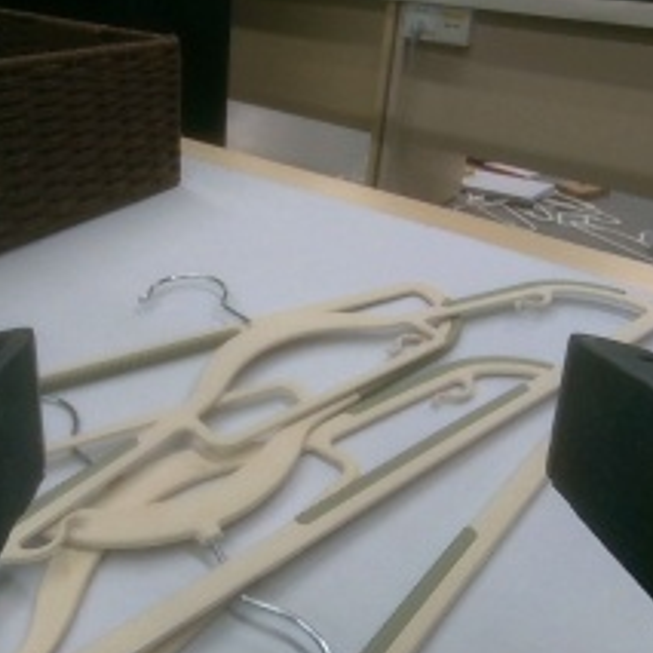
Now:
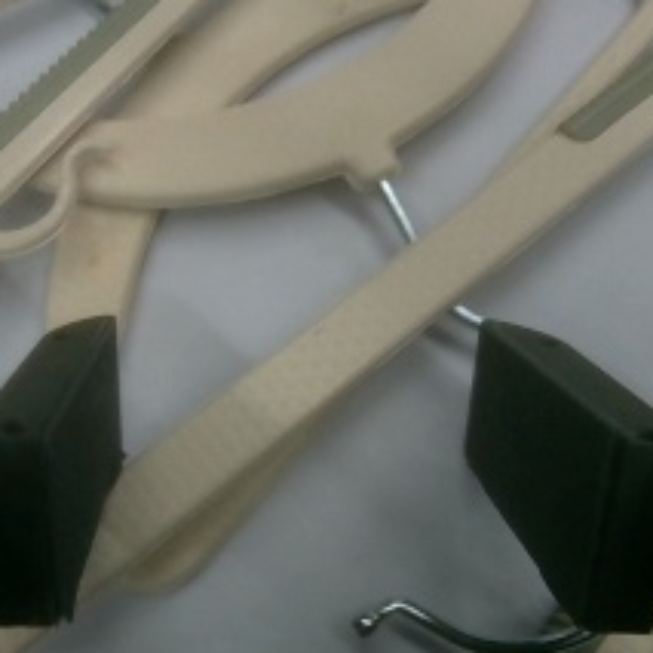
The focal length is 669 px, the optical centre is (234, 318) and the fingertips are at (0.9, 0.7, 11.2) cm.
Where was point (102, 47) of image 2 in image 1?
[84, 477]
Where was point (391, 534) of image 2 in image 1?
out of view
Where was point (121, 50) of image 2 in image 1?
[93, 479]
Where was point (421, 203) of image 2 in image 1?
[231, 553]
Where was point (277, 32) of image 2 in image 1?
[171, 476]
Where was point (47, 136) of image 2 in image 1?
[53, 512]
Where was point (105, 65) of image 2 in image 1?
[85, 485]
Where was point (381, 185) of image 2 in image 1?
[213, 544]
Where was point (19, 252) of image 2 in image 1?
[30, 564]
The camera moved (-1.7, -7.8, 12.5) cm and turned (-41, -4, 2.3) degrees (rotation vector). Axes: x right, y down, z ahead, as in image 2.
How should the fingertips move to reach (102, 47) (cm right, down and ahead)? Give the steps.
In image 1: (84, 477)
Lens distortion: small
With the camera's turn undone = (84, 477) rotated by (41, 4, -2.3) degrees = (119, -25)
Disparity in y = -25 - 47 = -72 px
Pixels from centre = -25 - 318 = -343 px
Depth = (focal length * move down - pixels from centre * move ahead) / disparity = (669 * (-7.8) - (-343) * 12.5) / (-72) = (-5218.2 - (-4287.5)) / (-72) = -930.7 / (-72) = 12.9 cm
Right of the camera = (x - centre x) * depth / focal length = (102 - 234) * 12.9 / 669 = -2.5 cm
Down from the camera = (y - centre y) * depth / focal length = (47 - 318) * 12.9 / 669 = -5.2 cm
Offset = (right, down, depth) - fingertips = (-2.5, -5.2, 12.9) - (0.9, 0.7, 11.2) = (-3.4, -5.9, 1.7) cm
Would the fingertips close on that exact spot? no
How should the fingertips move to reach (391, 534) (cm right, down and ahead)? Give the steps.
In image 1: out of view, so can't triangulate
Estimated depth: about 10.7 cm
Right of the camera = (x - centre x) * depth / focal length = (391 - 234) * 10.7 / 669 = 2.5 cm
Down from the camera = (y - centre y) * depth / focal length = (534 - 318) * 10.7 / 669 = 3.5 cm
Offset = (right, down, depth) - fingertips = (2.5, 3.5, 10.7) - (0.9, 0.7, 11.2) = (1.6, 2.8, -0.5) cm
Would the fingertips close on that exact spot? no
